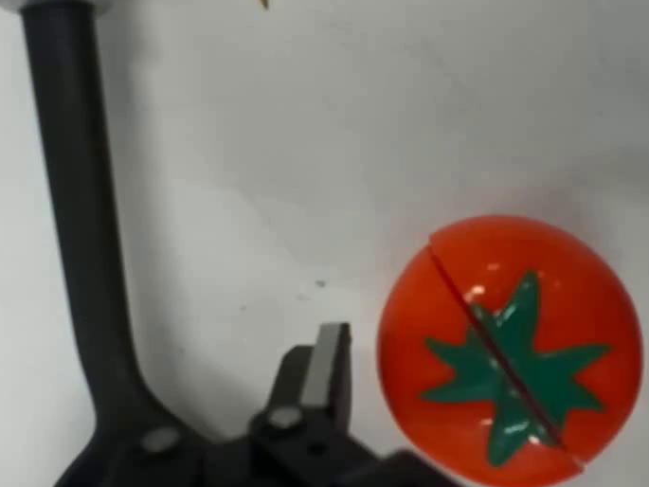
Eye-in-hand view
i need the depth for the surface at column 135, row 257 -> Approximately 19.6 cm.
What is the distance between the red toy tomato at column 495, row 347 and the surface at column 403, row 48, measured point to point? -> Looks like 8.1 cm.
I want to know how far the surface at column 555, row 239 is from the camera. -> 14.2 cm, roughly.
How far is the surface at column 95, row 44 from me, looking through this camera? -> Approximately 17.2 cm.
What is the range offset of the surface at column 511, row 33 behind the red toy tomato at column 495, row 347? -> Estimated 3.3 cm.
Checking: how far is the surface at column 403, row 48 from my camera right now? -> It's roughly 17.5 cm from the lens.
How much distance lies between the surface at column 357, row 282 and the surface at column 511, row 33, point to point? -> ~7.4 cm
